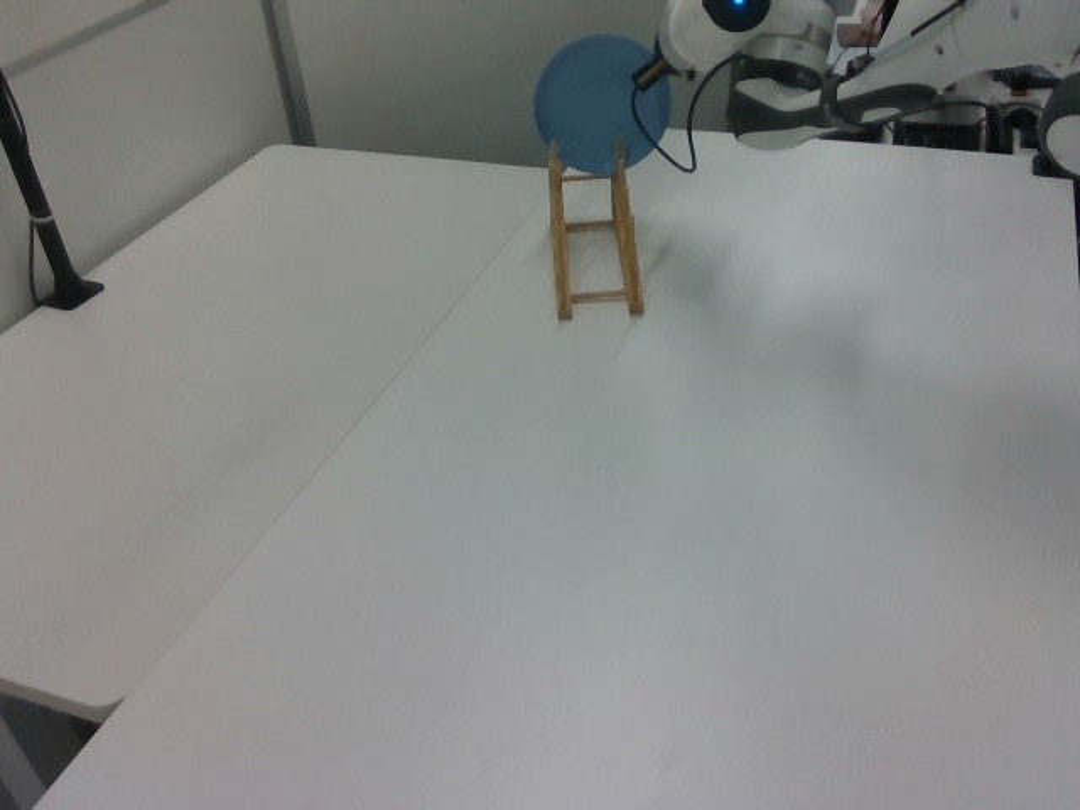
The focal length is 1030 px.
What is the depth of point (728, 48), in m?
1.135
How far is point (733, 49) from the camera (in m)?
1.142
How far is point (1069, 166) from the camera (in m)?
0.908
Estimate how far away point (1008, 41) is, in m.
0.921
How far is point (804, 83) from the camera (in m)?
1.152
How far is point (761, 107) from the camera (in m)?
1.155
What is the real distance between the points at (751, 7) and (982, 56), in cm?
25.8
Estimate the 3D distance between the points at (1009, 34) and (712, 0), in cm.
31.7
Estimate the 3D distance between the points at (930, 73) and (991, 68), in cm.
5.7
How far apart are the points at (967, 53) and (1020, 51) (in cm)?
4.8
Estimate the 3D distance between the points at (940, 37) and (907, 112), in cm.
10.1
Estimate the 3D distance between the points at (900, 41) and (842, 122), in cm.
11.4
